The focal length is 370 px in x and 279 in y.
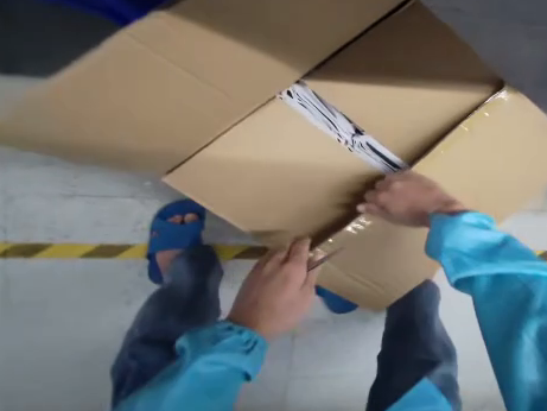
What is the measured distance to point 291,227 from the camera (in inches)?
23.28

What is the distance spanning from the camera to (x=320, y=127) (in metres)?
0.56

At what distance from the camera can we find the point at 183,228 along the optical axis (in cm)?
84.0

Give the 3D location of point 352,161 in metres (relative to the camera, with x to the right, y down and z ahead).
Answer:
(0.123, -0.090, 0.561)

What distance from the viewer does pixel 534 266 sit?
0.937 feet

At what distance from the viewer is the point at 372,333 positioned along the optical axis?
987mm

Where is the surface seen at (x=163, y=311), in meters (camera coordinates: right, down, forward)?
(-0.134, 0.175, 0.561)

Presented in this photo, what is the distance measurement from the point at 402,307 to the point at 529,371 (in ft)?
1.56

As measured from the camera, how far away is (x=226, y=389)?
326 millimetres

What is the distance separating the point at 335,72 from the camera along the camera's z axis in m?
0.51

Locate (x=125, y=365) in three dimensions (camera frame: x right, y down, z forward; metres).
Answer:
(-0.163, 0.241, 0.531)

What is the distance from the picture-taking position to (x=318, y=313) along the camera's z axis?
0.93 m

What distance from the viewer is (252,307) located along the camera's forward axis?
38.7cm
